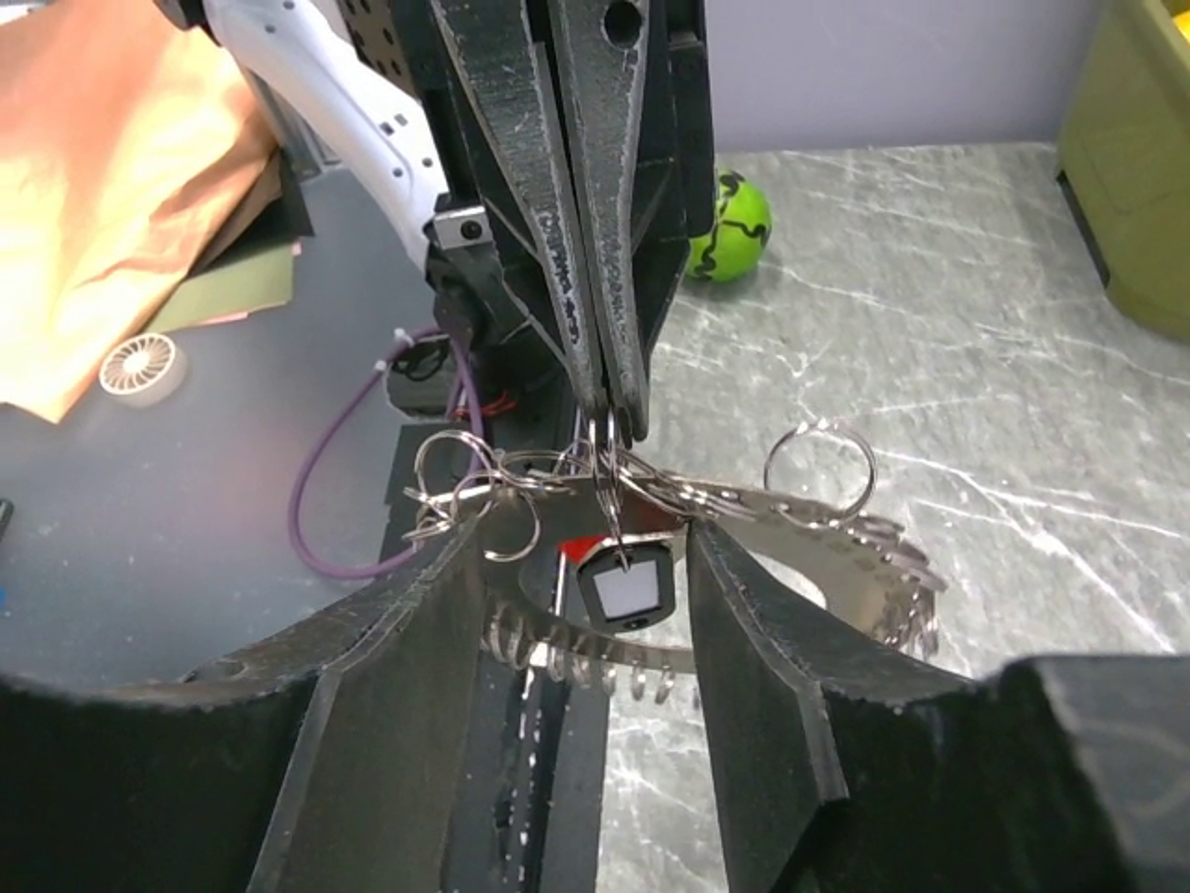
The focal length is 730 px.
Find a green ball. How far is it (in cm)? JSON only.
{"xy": [726, 255], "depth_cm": 53.8}
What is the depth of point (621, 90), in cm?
14.5
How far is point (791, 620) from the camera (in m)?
0.091
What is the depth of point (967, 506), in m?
0.459
